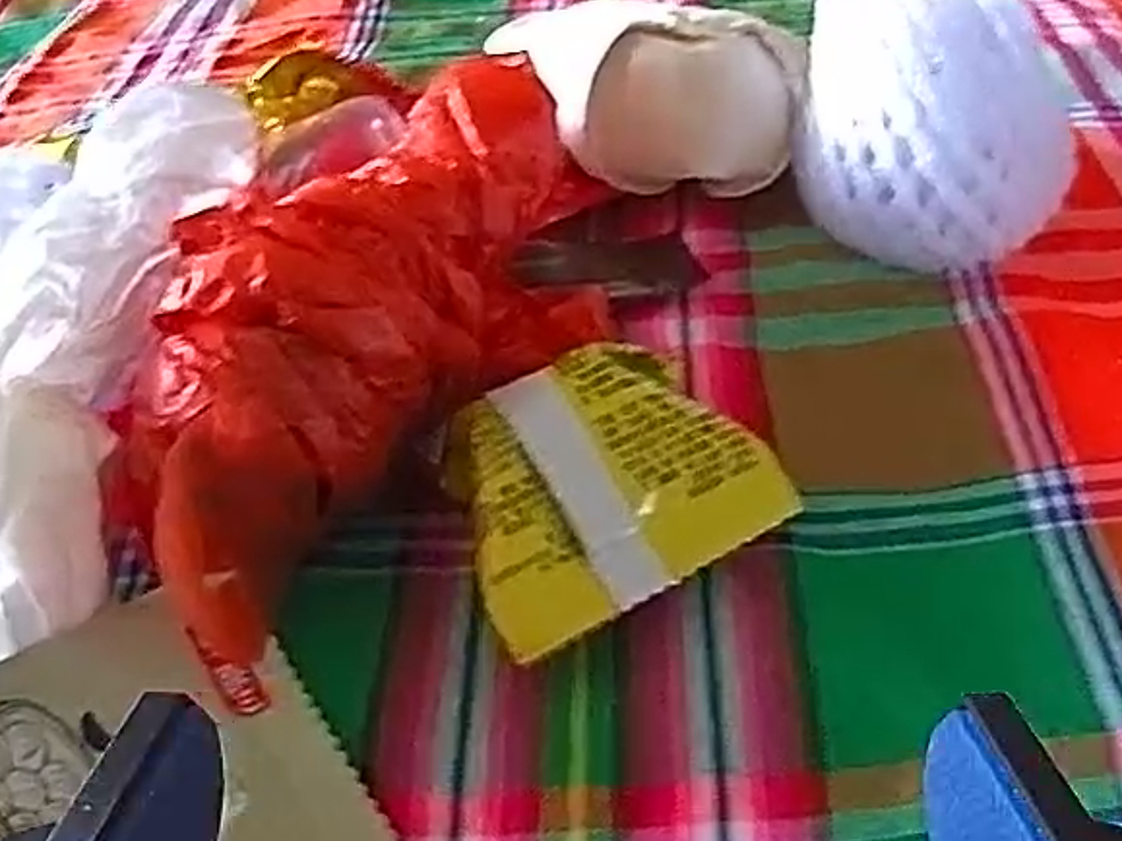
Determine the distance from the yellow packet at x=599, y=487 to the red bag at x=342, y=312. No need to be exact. 48 mm
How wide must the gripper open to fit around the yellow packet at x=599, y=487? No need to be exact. 46 mm
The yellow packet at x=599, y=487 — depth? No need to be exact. 184 mm
